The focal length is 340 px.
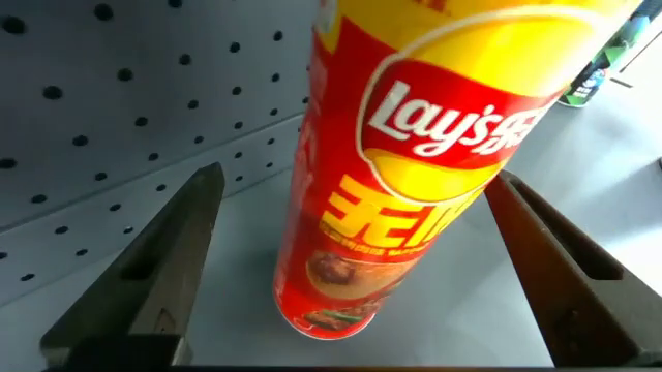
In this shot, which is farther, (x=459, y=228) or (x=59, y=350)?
(x=459, y=228)

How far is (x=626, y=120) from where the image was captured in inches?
16.77

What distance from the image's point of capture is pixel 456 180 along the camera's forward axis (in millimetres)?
75

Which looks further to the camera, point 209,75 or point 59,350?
point 209,75

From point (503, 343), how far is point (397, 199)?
0.186m

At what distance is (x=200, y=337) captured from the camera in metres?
0.188

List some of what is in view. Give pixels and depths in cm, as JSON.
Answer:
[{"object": "pegboard", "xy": [103, 103], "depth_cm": 15.0}]

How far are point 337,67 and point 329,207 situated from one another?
38 mm

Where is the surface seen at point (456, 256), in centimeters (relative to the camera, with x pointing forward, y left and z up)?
(24.9, -9.1, -4.8)

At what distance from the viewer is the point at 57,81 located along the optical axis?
0.131m

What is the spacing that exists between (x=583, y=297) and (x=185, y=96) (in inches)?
7.17

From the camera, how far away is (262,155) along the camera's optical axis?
0.820 feet

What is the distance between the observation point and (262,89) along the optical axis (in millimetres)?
211

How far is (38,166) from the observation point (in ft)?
0.496

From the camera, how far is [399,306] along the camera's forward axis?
217 millimetres

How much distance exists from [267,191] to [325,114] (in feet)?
0.626

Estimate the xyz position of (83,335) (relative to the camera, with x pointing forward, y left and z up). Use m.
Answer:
(0.065, 0.048, -0.027)

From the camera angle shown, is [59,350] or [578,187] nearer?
[59,350]
